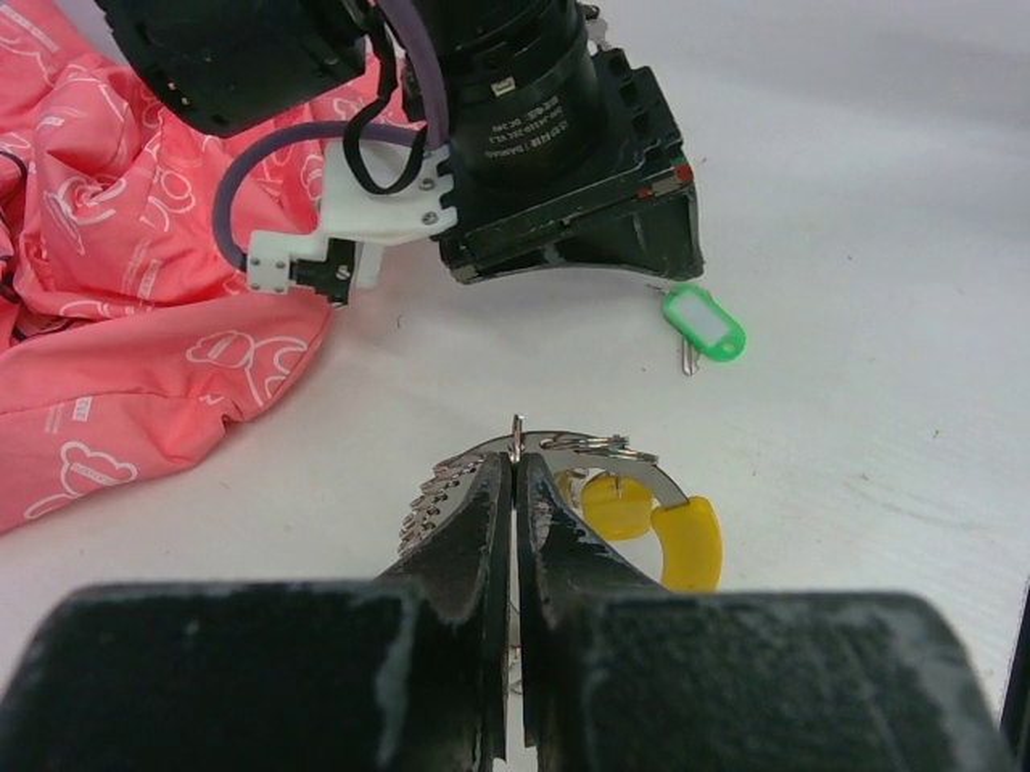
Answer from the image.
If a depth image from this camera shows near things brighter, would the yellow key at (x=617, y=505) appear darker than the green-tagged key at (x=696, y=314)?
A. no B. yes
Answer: A
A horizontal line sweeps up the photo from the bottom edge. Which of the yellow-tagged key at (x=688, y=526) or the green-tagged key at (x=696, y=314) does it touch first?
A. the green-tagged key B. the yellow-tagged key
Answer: B
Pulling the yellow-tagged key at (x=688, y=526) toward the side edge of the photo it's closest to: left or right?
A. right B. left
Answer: A
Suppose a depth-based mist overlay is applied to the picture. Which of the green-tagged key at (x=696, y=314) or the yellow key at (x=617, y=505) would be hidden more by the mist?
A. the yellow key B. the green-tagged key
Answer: B
